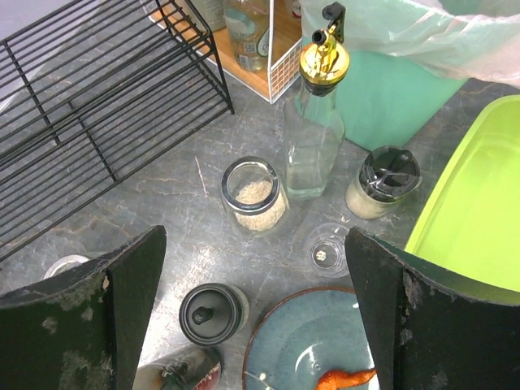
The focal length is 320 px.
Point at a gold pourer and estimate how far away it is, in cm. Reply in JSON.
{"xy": [323, 58], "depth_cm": 21.5}
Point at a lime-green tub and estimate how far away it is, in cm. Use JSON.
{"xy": [466, 231], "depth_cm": 43.2}
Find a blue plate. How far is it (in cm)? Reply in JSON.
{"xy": [311, 335], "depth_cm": 40.0}
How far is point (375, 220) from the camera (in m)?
0.448
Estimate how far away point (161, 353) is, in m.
0.414
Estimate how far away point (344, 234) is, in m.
0.443
